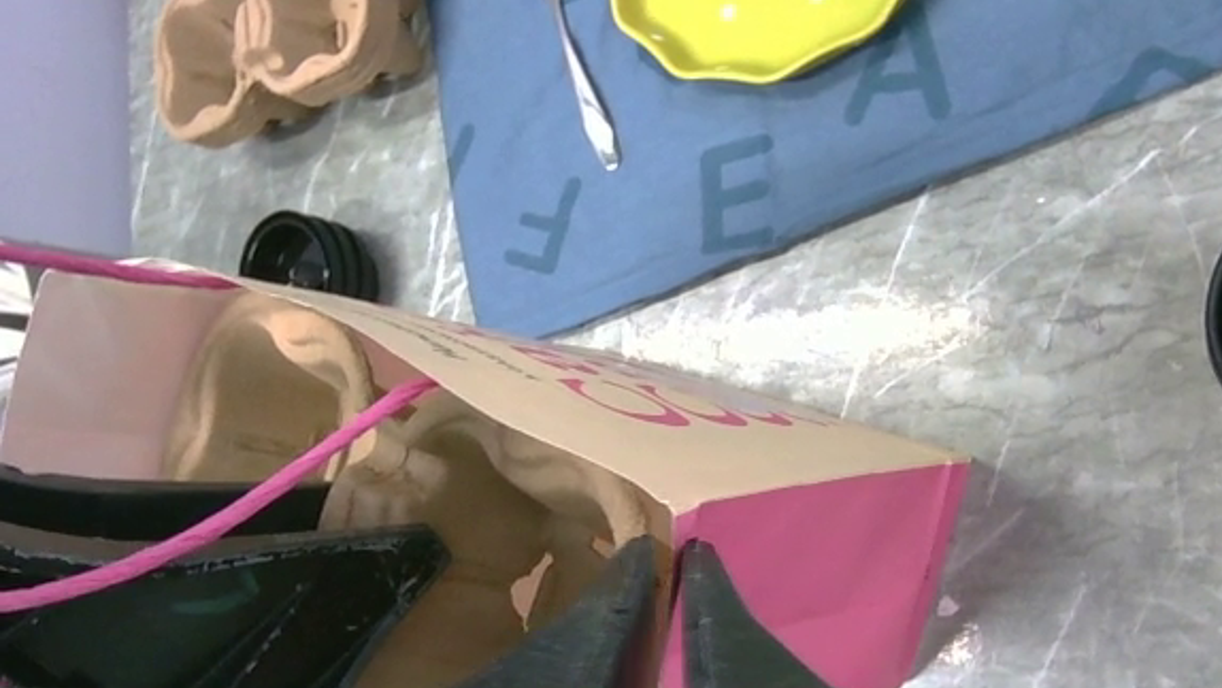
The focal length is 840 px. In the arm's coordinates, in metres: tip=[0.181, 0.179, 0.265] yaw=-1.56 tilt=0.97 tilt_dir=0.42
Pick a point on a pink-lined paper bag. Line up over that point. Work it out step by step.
Pink-lined paper bag: at (824, 512)
Where the gripper would land: (786, 538)
Gap right in the image ≈ 0.007 m
Gap up in the image ≈ 0.006 m
Image right, in the arm's axes = (cos(yaw), sin(yaw)) = (cos(-1.56), sin(-1.56)) = (0.011, -1.000)
Image up, in the arm's axes = (-sin(yaw), cos(yaw)) = (1.000, 0.011)
Move = gap right * image right + gap up * image up = 0.007 * (0.011, -1.000) + 0.006 * (1.000, 0.011) = (0.006, -0.007) m
Target = tip + move = (0.181, 0.179) + (0.006, -0.007) = (0.187, 0.172) m
Length of the move = sqrt(0.006^2 + (-0.007)^2) = 0.009 m
Lined up already (within 0.02 m)? 0.009 < 0.02, so yes
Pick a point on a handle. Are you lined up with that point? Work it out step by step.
Handle: at (599, 124)
Where the gripper would land: (786, 538)
Gap right in the image ≈ -0.203 m
Gap up in the image ≈ 0.199 m
Image right, in the arm's axes = (cos(yaw), sin(yaw)) = (cos(-1.56), sin(-1.56)) = (0.011, -1.000)
Image up, in the arm's axes = (-sin(yaw), cos(yaw)) = (1.000, 0.011)
Move = gap right * image right + gap up * image up = -0.203 * (0.011, -1.000) + 0.199 * (1.000, 0.011) = (0.197, 0.205) m
Target = tip + move = (0.181, 0.179) + (0.197, 0.205) = (0.378, 0.384) m
Length of the move = sqrt(0.197^2 + 0.205^2) = 0.284 m
Lined up (within 0.02 m)? 0.284 >= 0.02, so no
